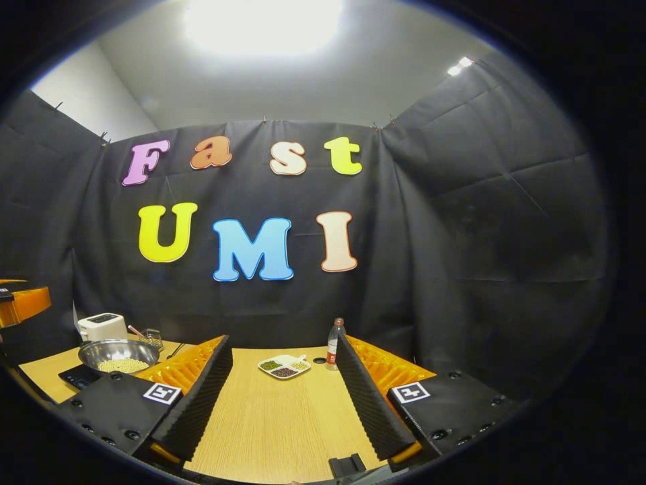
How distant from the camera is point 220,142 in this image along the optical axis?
99.2 centimetres

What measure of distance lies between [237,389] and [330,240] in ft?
2.561

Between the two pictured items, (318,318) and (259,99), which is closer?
(318,318)

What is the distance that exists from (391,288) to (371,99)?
2224 millimetres

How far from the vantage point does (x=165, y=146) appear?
2.878ft

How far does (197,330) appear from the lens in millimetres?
792

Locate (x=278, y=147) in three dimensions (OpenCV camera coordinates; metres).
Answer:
(-0.223, -0.597, 1.080)

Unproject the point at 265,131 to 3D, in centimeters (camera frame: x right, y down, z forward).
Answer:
(-30.8, -75.1, 109.2)

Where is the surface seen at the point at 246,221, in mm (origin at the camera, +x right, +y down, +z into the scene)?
(-347, -109, 944)

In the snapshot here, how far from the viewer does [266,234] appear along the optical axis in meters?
0.951

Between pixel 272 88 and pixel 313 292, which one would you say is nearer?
pixel 313 292

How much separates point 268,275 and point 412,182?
2.773ft

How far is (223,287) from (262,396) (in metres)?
0.573

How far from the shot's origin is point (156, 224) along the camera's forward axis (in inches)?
32.13

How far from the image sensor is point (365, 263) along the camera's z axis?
1011 mm

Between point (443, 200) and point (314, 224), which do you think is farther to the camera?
point (314, 224)

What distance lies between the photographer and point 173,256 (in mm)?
830

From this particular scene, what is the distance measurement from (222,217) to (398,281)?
87.8cm

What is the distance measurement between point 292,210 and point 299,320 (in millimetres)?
572

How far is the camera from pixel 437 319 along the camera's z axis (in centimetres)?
69.6

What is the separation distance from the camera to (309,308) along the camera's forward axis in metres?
0.919
